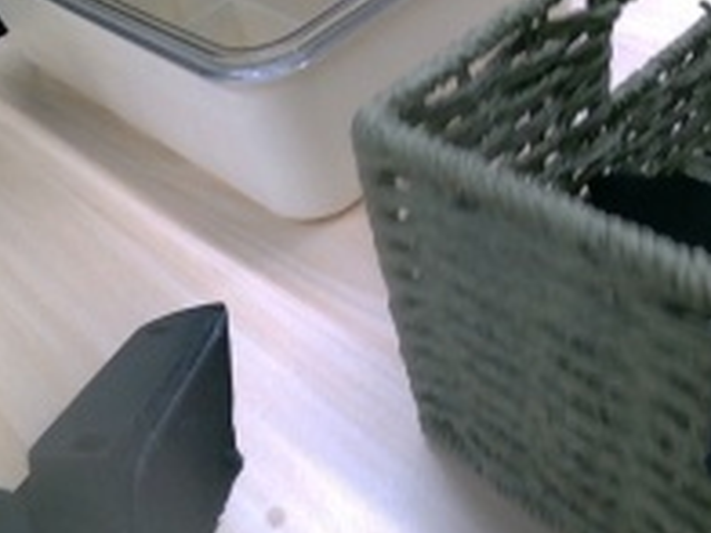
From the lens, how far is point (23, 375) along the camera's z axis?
0.305 metres

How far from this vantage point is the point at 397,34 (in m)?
0.300

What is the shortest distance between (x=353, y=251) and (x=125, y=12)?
0.128m

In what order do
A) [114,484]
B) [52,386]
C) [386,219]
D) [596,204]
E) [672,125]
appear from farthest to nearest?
[52,386]
[672,125]
[596,204]
[386,219]
[114,484]

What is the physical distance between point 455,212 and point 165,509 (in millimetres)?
96

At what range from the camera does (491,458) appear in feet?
0.716

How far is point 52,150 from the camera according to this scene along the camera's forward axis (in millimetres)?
412

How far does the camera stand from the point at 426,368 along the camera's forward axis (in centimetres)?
21.4

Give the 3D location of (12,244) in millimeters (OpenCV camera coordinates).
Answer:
(-154, -9, 365)

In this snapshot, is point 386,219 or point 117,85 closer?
point 386,219

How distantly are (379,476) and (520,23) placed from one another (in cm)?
13.6

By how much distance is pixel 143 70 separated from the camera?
331 mm

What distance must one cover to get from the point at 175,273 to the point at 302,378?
0.083 metres

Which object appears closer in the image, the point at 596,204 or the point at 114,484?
the point at 114,484

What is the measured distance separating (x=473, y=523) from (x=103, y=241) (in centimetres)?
21.1

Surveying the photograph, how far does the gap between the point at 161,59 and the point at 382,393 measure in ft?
0.503

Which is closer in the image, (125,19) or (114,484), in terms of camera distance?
(114,484)

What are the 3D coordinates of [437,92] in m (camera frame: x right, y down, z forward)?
(0.019, -0.039, 0.178)

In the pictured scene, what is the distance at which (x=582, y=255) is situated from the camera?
0.446 feet

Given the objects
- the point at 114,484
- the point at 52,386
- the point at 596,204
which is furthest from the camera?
the point at 52,386

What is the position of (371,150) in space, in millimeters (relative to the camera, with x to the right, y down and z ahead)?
(4, -24, 165)

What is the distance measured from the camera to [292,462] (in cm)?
25.1

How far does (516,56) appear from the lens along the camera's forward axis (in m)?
0.194
